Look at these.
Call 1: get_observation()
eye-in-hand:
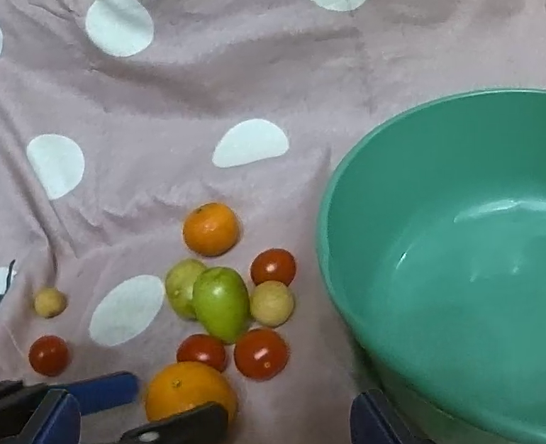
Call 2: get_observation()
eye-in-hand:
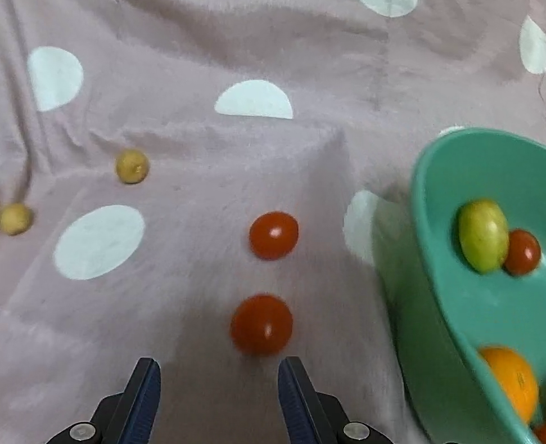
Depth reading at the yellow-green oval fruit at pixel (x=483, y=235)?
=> approximately 18.3 cm
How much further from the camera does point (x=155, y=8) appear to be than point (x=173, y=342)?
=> approximately 10.4 cm
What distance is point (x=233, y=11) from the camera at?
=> approximately 26.6 cm
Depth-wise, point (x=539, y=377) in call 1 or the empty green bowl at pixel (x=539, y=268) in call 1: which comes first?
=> point (x=539, y=377) in call 1
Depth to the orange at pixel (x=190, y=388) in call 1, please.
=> approximately 19.1 cm
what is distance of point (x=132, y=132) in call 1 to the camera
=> approximately 40.9 cm
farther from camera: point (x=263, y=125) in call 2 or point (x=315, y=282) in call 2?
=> point (x=263, y=125) in call 2
